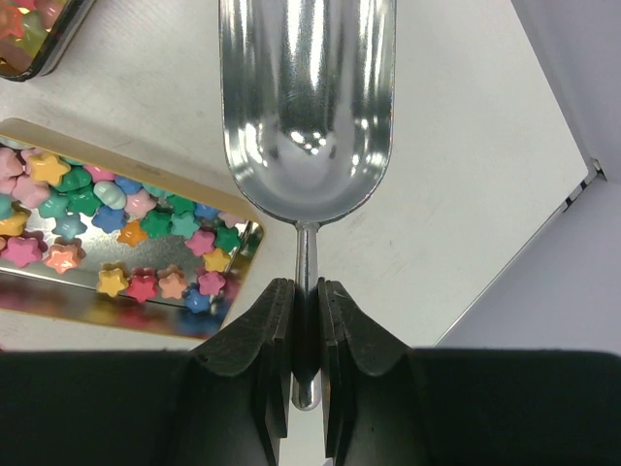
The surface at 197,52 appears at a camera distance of 10.8 inches.
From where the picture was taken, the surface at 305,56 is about 4.6 inches away.
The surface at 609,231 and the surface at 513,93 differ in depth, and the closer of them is the surface at 513,93.
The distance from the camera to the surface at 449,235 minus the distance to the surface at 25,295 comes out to 6.7 inches.
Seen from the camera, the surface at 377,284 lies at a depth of 17.0 inches.
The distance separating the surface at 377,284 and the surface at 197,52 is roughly 11.6 inches.
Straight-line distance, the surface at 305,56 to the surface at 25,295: 10.8 inches.
